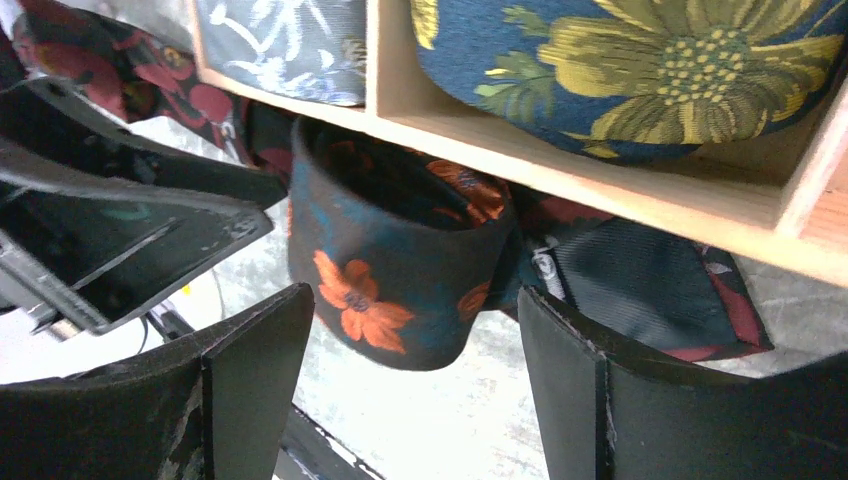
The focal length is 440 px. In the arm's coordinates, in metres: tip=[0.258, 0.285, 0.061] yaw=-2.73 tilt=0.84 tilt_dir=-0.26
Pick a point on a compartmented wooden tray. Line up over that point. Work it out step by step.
Compartmented wooden tray: at (752, 197)
Going straight down, the gripper lands at: (415, 292)
Gap right in the picture ≈ 0.084 m
Gap up in the picture ≈ 0.045 m
Picture right, in the arm's axes = (cos(yaw), sin(yaw)) = (cos(-2.73), sin(-2.73)) = (-0.916, -0.400)
Picture up, in the arm's axes = (-sin(yaw), cos(yaw)) = (0.400, -0.916)
Move = gap right · picture right + gap up · picture up = 0.084 · (-0.916, -0.400) + 0.045 · (0.400, -0.916) = (-0.059, -0.075) m
Target = tip + move = (0.258, 0.285) + (-0.059, -0.075) = (0.199, 0.210) m
Distance to move = √((-0.059)² + (-0.075)²) = 0.095 m
Lined up before the move (within 0.02 m)? 0.095 ≥ 0.02, so no
